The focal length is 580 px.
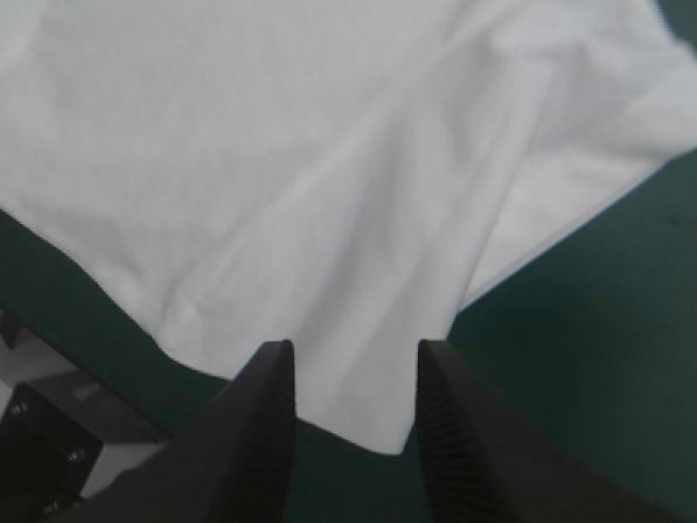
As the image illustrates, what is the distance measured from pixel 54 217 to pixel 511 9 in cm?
22.5

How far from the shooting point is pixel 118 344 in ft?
0.902

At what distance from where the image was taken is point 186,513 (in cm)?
6.5

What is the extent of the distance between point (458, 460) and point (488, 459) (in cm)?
1.1

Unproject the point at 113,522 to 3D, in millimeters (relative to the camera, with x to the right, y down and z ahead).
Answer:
(-25, 27, 63)

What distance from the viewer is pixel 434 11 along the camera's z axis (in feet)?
0.726

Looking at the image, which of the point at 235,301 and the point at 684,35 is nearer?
the point at 684,35

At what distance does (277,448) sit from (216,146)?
0.177 meters

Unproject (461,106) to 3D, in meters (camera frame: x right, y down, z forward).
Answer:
(0.043, -0.059, 0.217)

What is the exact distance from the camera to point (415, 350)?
8.88 inches

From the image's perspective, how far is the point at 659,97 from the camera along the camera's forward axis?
0.195 m

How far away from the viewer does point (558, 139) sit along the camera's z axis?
0.208m

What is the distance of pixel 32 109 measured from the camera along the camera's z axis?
0.906 ft

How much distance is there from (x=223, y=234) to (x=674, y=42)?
7.34 inches

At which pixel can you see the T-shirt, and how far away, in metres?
[299, 154], 0.241 metres

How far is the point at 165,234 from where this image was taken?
0.857 feet
